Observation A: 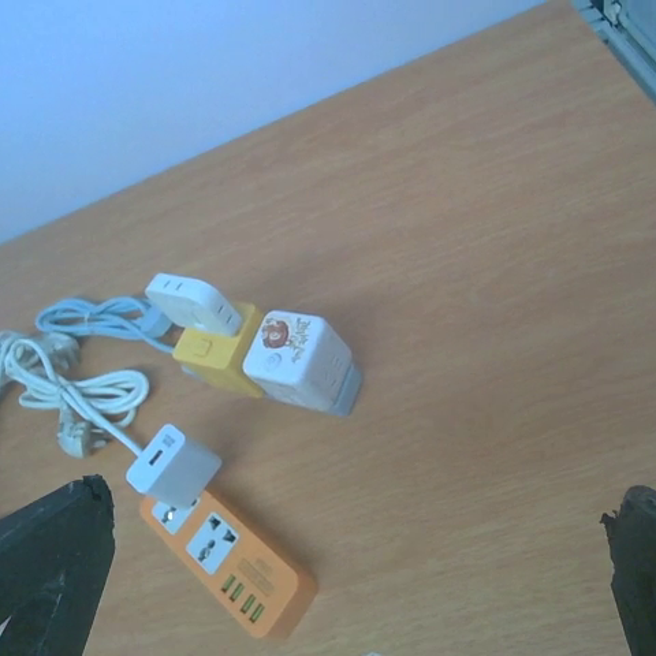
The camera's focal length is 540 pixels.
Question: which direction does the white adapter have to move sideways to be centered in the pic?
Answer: Right

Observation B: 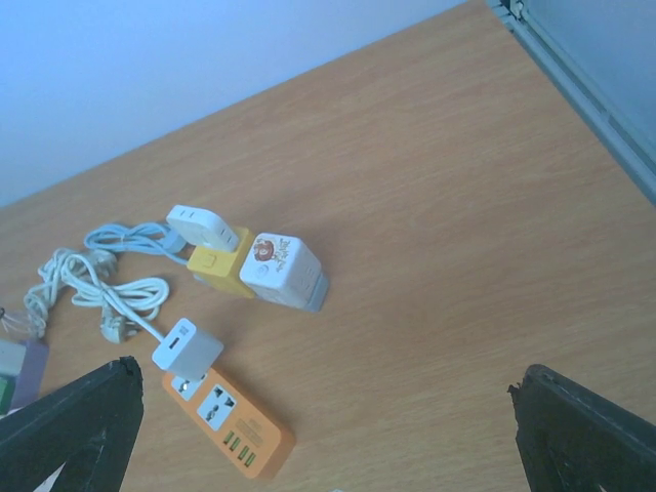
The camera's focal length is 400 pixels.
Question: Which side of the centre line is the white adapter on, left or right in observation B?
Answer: Left

